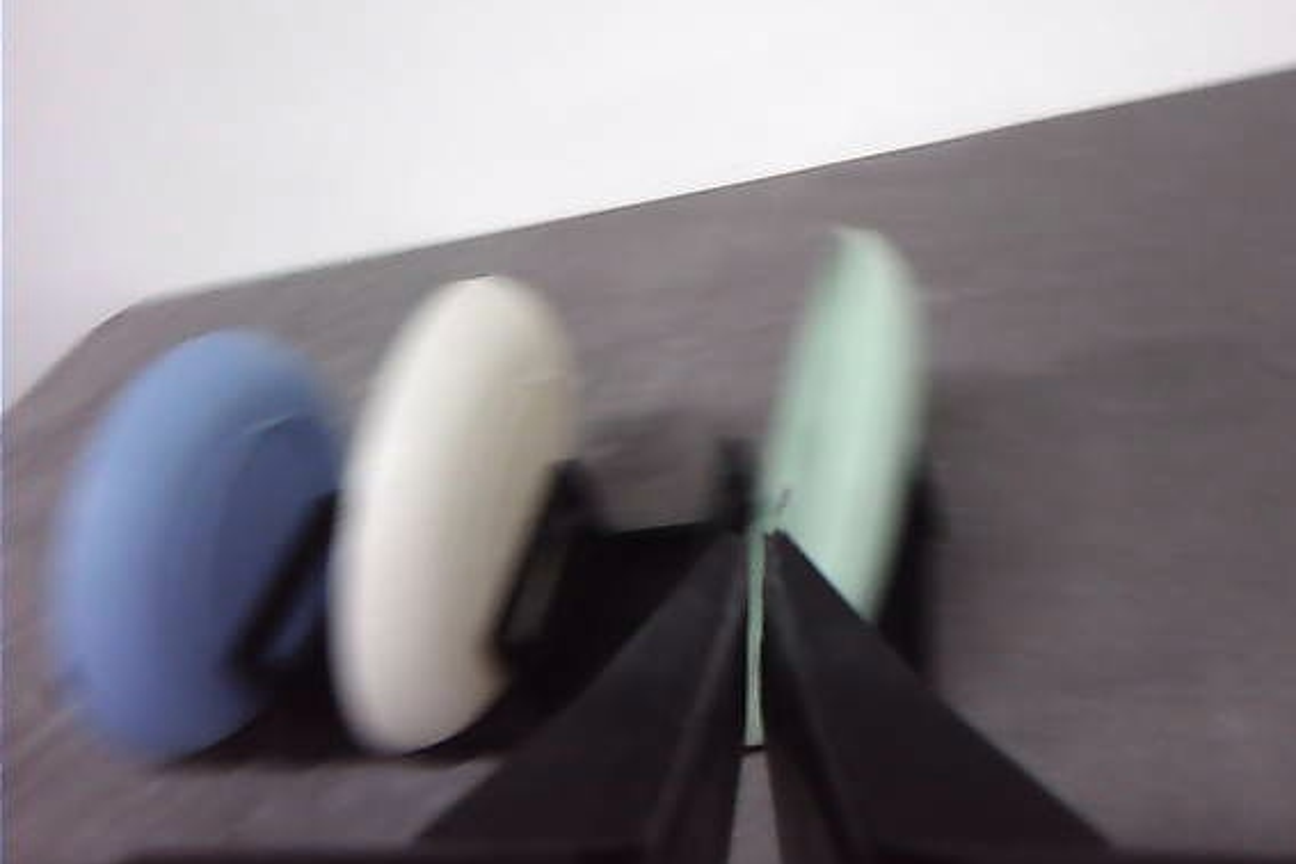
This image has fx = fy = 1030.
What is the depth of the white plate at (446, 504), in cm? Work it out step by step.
Real size: about 18.8 cm
Opposite edges: (373, 744), (512, 280)
Apparent size = sqrt((512 - 373)^2 + (744 - 280)^2) = 484 px
Distance = focal length * real size / apparent size = 1030 * 18.8 / 484 = 40.0 cm
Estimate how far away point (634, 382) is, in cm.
64.9
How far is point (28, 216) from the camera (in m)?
0.981
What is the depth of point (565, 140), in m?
0.826
